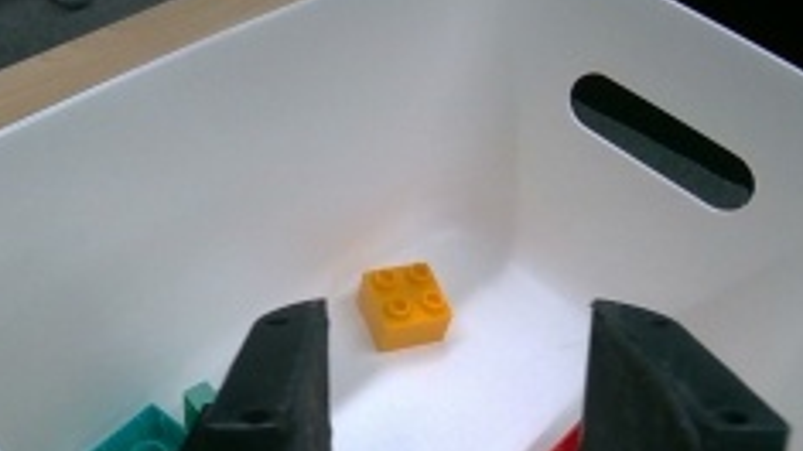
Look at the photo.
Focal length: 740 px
[request] What does the orange brick seen at (x=404, y=305) measure across, in cm? No need to be exact.
[reply] 4 cm
